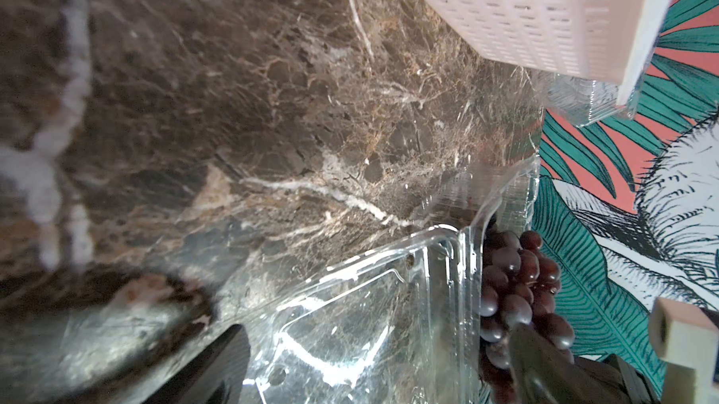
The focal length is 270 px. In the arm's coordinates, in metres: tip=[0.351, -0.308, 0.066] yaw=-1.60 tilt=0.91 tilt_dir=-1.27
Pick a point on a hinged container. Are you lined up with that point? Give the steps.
Hinged container: at (351, 285)
Where the gripper would land if lowered straight down: (294, 286)
Gap right in the picture ≈ 0.038 m
Gap up in the picture ≈ -0.017 m
Picture right, in the arm's axes = (cos(yaw), sin(yaw)) = (cos(-1.60), sin(-1.60)) = (-0.029, -1.000)
Picture up, in the arm's axes = (-sin(yaw), cos(yaw)) = (1.000, -0.029)
Move = gap right × picture right + gap up × picture up = 0.038 × (-0.029, -1.000) + (-0.017) × (1.000, -0.029) = (-0.018, -0.038) m
Target = tip + move = (0.351, -0.308) + (-0.018, -0.038) = (0.333, -0.346) m
Length of the move = √((-0.018)² + (-0.038)²) = 0.042 m
Lined up (within 0.02 m)? 0.042 ≥ 0.02, so no
